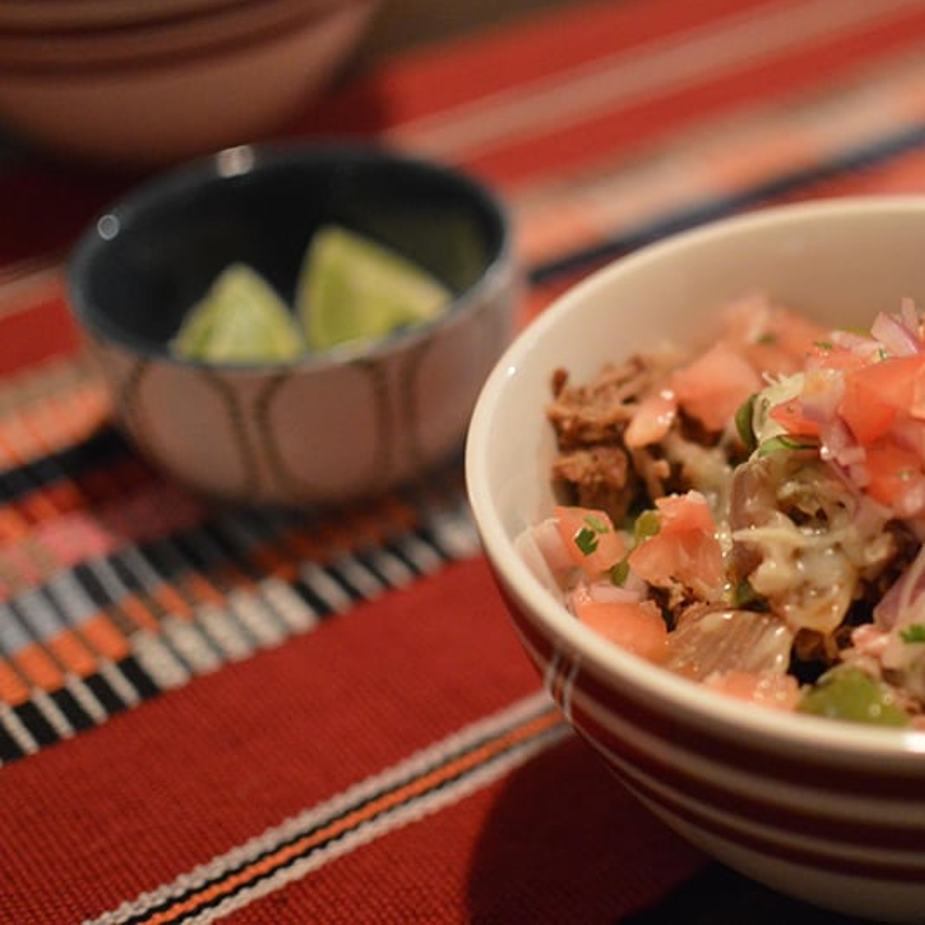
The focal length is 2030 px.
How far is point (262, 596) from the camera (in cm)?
37.1
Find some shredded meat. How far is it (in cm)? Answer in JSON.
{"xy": [601, 433], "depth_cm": 32.3}
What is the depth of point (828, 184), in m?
0.492
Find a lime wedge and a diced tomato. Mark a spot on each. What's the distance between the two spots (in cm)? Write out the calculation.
Lime wedge: pixel (361, 290), depth ≈ 42.1 cm
Diced tomato: pixel (898, 392), depth ≈ 29.0 cm
Difference across the image ≈ 10.2 cm
Depth difference = 42.1 − 29.0 = 13.1 cm
Distance = √(difference across the image² + depth difference²) = √(10.2² + 13.1²) = 16.6 cm
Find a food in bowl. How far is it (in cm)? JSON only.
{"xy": [922, 523], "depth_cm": 28.9}
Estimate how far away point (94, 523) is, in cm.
39.2
